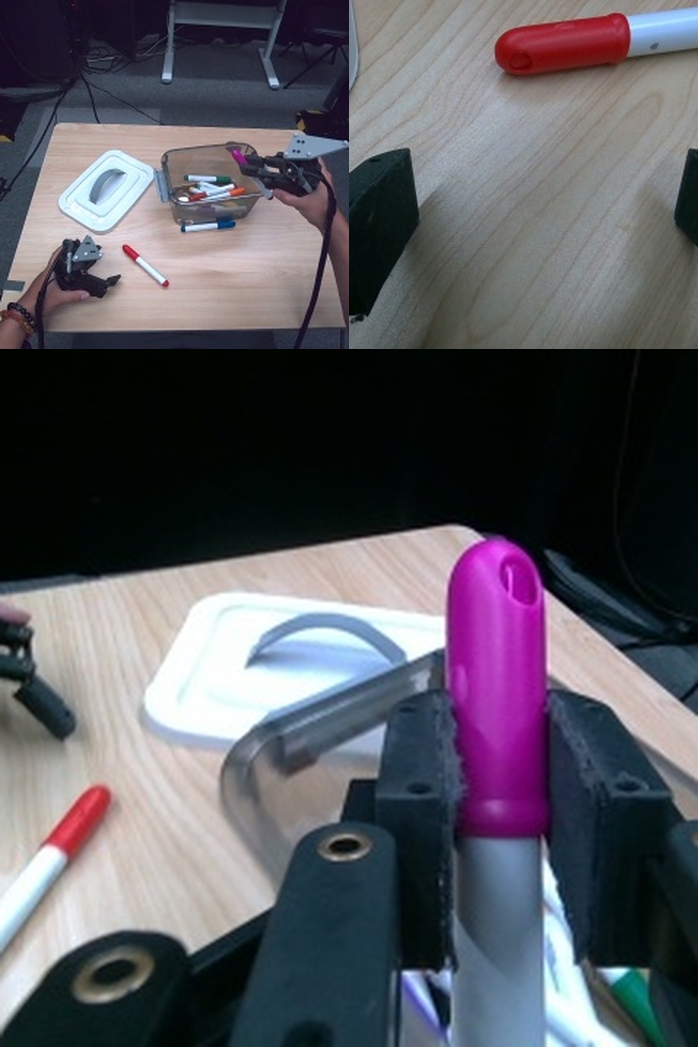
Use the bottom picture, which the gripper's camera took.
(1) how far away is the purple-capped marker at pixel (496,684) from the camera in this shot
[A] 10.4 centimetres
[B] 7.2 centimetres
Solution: A
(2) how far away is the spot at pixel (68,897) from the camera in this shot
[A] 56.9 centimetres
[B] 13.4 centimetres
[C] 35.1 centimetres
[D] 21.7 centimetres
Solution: C
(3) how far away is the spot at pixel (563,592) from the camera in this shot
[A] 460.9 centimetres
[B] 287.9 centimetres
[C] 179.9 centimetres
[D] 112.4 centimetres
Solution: C
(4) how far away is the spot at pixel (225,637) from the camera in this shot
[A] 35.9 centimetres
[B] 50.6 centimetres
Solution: B
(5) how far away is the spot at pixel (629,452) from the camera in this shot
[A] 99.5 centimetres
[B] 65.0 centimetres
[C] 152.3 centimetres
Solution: C
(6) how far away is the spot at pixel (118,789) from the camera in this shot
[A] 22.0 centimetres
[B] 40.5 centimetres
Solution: B
